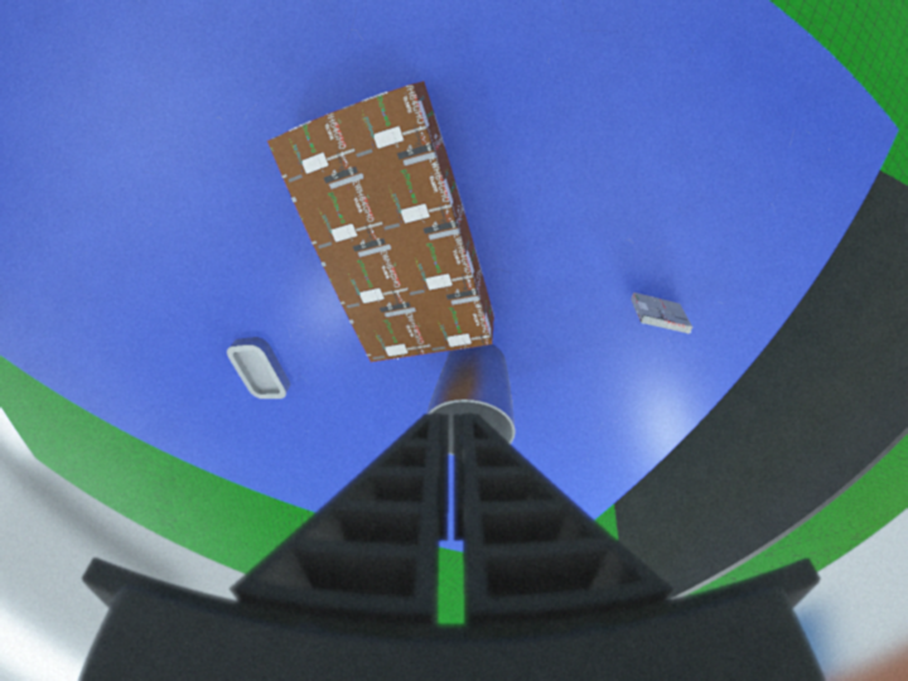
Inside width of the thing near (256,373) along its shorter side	42 mm
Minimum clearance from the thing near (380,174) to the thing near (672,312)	128 mm
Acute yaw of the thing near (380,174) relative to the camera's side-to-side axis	74 degrees
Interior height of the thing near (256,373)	8 mm
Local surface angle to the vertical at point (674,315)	1 degree
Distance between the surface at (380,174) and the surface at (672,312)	269 mm
